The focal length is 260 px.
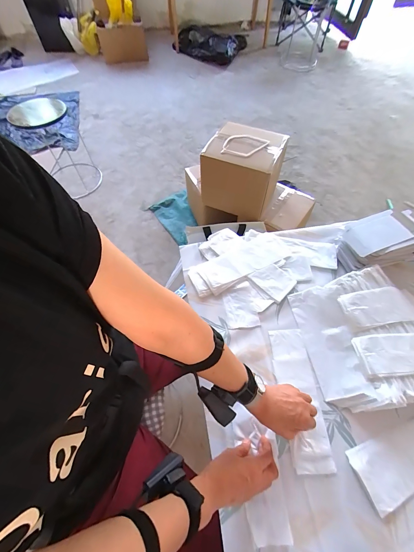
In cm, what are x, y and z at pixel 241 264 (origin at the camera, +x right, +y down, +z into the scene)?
(9.3, -3.1, 69.9)

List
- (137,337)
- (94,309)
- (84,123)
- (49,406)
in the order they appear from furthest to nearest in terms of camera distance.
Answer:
(84,123) > (137,337) > (94,309) > (49,406)

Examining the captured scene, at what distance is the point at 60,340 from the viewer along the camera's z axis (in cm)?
22.1

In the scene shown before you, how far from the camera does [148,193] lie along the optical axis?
64.71 inches

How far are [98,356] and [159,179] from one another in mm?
1655

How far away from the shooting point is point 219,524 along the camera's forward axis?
44.8cm

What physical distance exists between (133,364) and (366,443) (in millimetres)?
476

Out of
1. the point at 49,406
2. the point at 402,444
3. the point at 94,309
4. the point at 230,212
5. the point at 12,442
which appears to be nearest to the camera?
the point at 12,442

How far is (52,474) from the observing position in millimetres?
232

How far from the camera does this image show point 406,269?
0.71m

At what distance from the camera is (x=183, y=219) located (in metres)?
1.51

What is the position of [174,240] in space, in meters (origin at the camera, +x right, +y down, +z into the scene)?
(-0.184, -0.198, 1.431)

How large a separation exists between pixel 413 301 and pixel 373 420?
31.8 centimetres

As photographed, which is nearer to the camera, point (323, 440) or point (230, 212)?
point (323, 440)

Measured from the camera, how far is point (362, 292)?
586 millimetres

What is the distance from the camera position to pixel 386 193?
5.152 feet

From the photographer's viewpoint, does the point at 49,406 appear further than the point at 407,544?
No

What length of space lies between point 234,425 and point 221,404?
122 mm

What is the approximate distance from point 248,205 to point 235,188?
0.10 meters

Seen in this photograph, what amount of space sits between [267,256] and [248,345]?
0.846ft

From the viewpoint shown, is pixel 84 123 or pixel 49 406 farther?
pixel 84 123

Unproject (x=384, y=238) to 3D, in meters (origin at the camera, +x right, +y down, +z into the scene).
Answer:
(0.449, -0.096, 0.647)

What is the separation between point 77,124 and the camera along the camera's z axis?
2.14 meters
